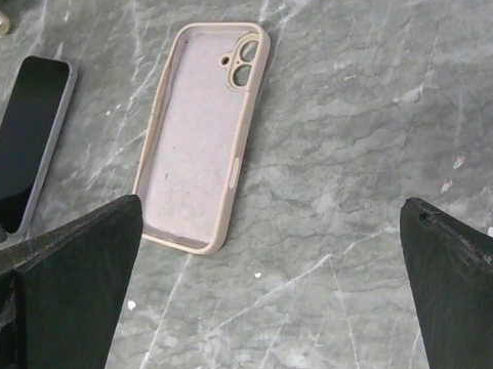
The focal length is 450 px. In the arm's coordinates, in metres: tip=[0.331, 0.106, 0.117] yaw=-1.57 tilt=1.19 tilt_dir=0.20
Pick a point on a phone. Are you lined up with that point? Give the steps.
Phone: pixel (28, 137)
Where the gripper would land if lowered vertically: (364, 233)
Gap right in the picture ~ -0.277 m
Gap up in the picture ~ 0.086 m
Picture right, in the arm's axes = (cos(yaw), sin(yaw)) = (cos(-1.57), sin(-1.57)) = (0.001, -1.000)
Picture up, in the arm's axes = (-sin(yaw), cos(yaw)) = (1.000, 0.001)
Move = gap right * picture right + gap up * picture up = -0.277 * (0.001, -1.000) + 0.086 * (1.000, 0.001) = (0.086, 0.277) m
Goal = tip + move = (0.331, 0.106) + (0.086, 0.277) = (0.417, 0.383) m
Length of the move = sqrt(0.086**2 + 0.277**2) = 0.290 m
Lined up (within 0.02 m)? 0.290 >= 0.02, so no
